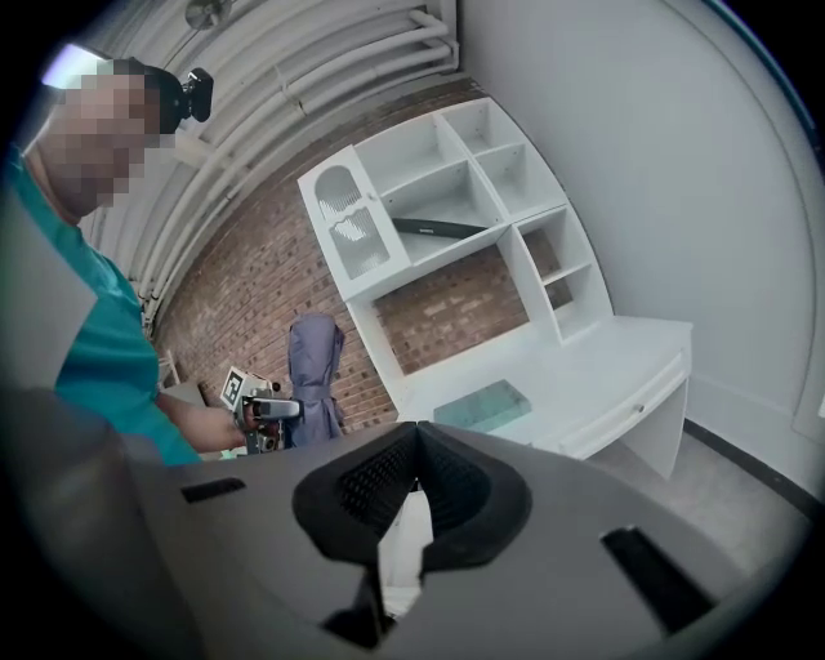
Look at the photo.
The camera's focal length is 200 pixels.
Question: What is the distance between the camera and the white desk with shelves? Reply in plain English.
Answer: 771 mm from the camera.

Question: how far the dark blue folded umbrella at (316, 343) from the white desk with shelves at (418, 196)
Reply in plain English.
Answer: ~805 mm

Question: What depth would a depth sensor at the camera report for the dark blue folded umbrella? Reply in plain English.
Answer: Approximately 278 mm.

